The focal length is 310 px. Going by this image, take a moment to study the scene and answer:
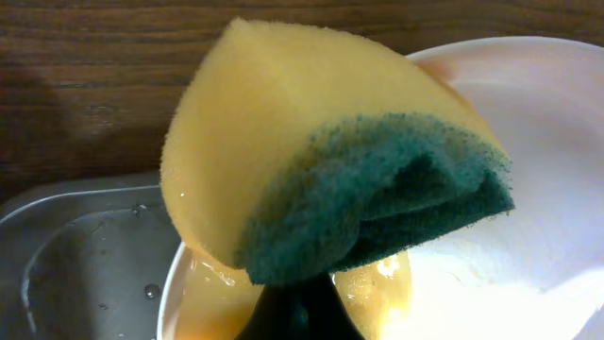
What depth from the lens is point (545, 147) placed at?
12.2cm

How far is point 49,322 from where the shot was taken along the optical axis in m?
0.11

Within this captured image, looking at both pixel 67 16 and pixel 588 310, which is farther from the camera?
pixel 588 310

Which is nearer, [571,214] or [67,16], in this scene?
[67,16]

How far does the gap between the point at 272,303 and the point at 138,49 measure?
93mm

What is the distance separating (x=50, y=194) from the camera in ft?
0.34

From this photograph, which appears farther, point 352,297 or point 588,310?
point 588,310

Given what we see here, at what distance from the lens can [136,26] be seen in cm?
10.2

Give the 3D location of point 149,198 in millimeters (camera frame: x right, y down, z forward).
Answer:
(-55, 10, 111)

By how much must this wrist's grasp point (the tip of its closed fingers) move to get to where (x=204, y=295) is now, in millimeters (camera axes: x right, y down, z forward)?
(-35, 12, 16)

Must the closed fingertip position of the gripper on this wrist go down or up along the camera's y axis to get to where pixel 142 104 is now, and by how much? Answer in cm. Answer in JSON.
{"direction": "up", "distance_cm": 5.7}

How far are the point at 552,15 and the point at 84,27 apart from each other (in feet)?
0.55

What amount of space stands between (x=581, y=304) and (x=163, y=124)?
0.633ft

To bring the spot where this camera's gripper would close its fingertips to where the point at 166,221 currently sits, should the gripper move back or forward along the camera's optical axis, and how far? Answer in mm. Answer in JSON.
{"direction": "forward", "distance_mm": 18}

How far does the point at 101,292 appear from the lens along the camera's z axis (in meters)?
0.12

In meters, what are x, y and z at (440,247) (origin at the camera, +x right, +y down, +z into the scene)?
(0.057, 0.032, 0.126)

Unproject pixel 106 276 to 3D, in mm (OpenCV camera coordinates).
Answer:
(-74, 40, 115)

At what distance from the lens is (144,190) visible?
0.359ft

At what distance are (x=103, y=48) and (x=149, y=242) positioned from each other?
0.228 feet

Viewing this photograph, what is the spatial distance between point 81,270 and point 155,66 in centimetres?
8.0

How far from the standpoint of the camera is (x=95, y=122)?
0.345 ft

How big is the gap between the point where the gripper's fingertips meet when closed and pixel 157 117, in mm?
73

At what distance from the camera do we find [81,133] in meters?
0.11

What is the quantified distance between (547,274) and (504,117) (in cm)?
7.4

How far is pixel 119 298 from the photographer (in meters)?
0.12
